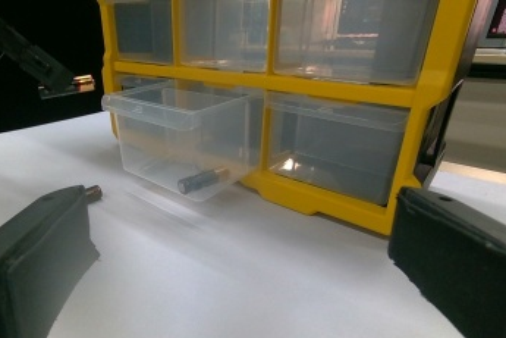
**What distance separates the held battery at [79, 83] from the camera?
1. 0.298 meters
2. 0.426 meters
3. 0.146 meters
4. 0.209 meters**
1

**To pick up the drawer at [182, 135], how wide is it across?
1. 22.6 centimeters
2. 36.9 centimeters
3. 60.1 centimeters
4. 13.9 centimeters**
4

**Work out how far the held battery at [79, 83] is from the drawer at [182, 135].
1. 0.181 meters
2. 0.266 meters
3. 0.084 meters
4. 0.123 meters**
4

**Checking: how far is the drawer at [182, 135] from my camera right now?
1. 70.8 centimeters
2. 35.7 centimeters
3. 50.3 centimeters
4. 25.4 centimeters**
4

